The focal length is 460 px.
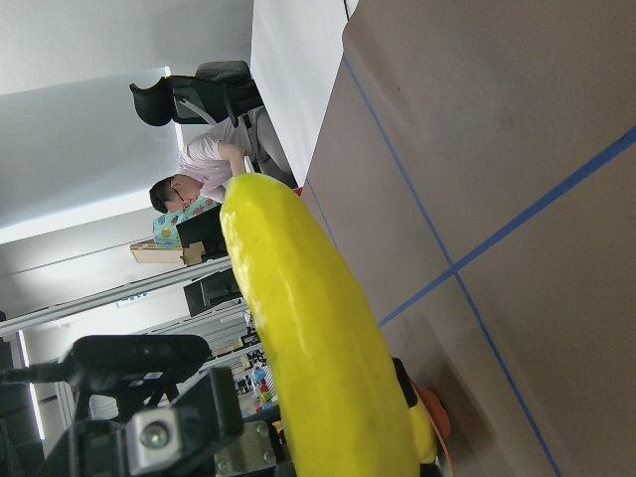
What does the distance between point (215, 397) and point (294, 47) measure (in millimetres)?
1200

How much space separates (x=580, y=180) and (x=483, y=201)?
135 millimetres

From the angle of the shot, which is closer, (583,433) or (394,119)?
(583,433)

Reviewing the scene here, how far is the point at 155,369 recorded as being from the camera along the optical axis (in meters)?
0.28

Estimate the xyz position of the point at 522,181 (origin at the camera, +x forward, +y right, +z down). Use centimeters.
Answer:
(47.5, 21.1, -5.8)

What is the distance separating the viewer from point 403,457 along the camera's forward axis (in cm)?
13.6

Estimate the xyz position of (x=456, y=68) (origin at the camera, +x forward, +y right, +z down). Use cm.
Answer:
(51.6, 15.6, -19.0)

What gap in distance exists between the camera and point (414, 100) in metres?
0.61

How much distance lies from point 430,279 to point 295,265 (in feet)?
1.93

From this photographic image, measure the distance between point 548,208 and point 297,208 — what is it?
0.37m

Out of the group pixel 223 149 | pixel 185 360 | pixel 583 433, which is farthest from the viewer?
pixel 223 149

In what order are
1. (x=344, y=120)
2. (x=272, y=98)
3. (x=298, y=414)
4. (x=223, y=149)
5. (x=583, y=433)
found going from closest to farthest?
(x=298, y=414) < (x=583, y=433) < (x=344, y=120) < (x=272, y=98) < (x=223, y=149)

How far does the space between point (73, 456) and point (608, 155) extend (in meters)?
0.42

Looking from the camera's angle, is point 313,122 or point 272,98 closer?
point 313,122

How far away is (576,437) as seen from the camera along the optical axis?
509 millimetres

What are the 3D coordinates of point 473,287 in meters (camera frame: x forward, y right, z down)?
(0.608, 0.206, 0.068)

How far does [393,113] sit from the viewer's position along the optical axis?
668mm

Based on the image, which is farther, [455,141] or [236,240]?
[455,141]

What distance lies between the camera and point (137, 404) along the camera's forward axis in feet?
0.95

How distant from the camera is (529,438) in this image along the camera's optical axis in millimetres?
592

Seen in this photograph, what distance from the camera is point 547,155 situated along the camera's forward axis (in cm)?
43.6

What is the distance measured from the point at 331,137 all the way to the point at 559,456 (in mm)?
639

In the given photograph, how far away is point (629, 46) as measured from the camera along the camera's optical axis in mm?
338
